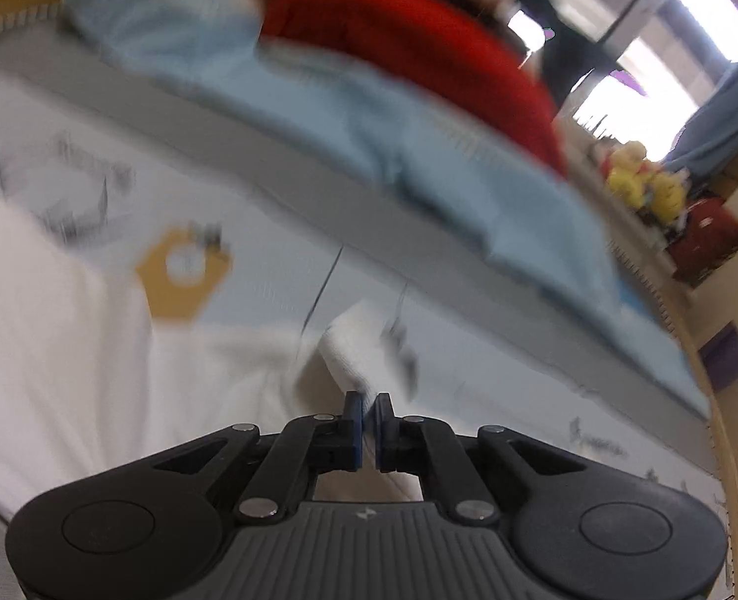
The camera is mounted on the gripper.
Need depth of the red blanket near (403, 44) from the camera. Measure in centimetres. 42.8 cm
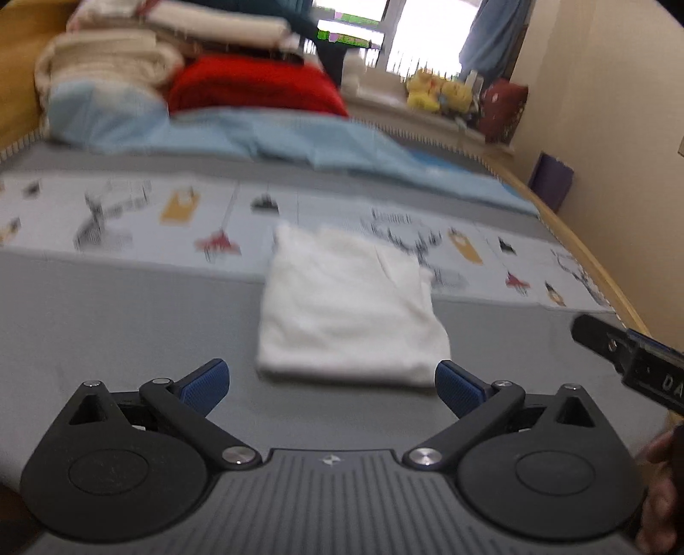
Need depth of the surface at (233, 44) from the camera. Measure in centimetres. 74.8 cm
